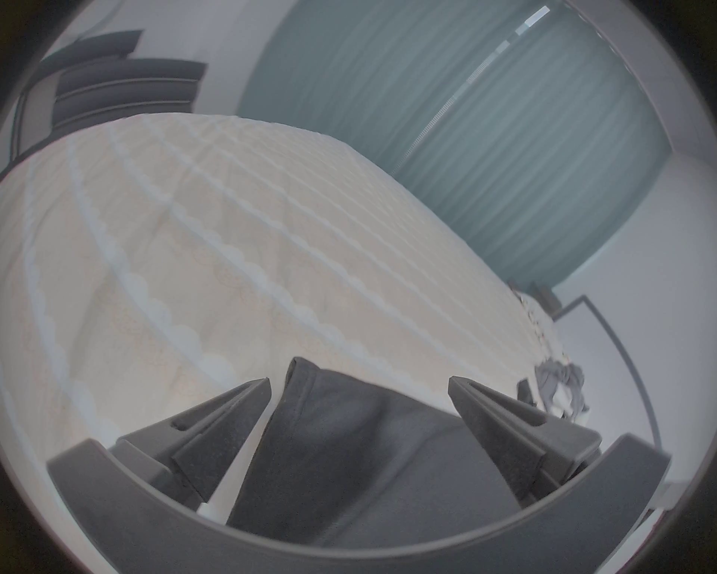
Input: Check the photo: how much farther is the surface at (329, 181) than the surface at (272, 261)?
Output: around 0.229m
Input: Tell me: the surface at (507, 369) or the surface at (272, 274), which is nearer the camera?
Output: the surface at (272, 274)
Input: Could you check which is nearer to the camera, the surface at (411, 383) or the surface at (340, 428)?
Output: the surface at (340, 428)
Input: Depth estimate for the surface at (440, 395), please.
Output: around 0.196m
Input: What's the spatial distance between the surface at (507, 369) and the surface at (272, 274)?
Output: around 0.489m
